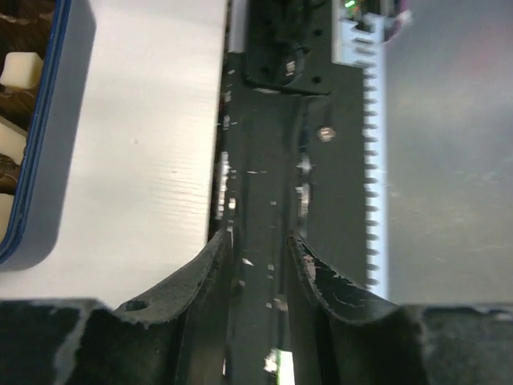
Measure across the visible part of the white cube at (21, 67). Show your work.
Actual size ≈ 2.1 cm
Edges: (21, 52), (21, 89)
Size in the image = 89 − 52 = 37 px
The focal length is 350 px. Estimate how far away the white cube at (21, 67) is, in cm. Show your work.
Distance = focal length × actual size / size in the image = 350 × 2.1 / 37 = 19.9 cm
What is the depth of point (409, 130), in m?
0.29
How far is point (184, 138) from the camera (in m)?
0.24
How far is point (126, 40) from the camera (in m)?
0.24
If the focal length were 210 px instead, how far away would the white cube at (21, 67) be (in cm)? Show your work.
Distance = focal length × actual size / size in the image = 210 × 2.1 / 37 = 11.9 cm
